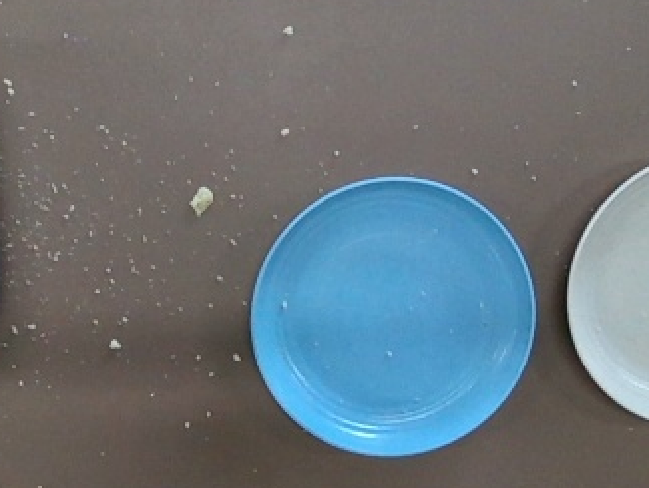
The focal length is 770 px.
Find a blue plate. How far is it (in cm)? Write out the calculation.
Location: (391, 299)
Edges: (251, 316), (534, 316)
Span in the image = 534 - 251 = 283 px
Real span: about 19.8 cm
Depth = focal length * real span / span in the image = 770 * 19.8 / 283 = 53.9 cm
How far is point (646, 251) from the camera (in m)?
0.53
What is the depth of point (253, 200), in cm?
54.9
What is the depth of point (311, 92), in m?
0.54
